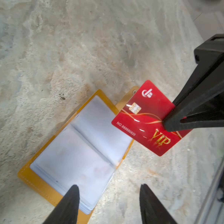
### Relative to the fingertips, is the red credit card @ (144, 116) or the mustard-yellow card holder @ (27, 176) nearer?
The red credit card is closer.

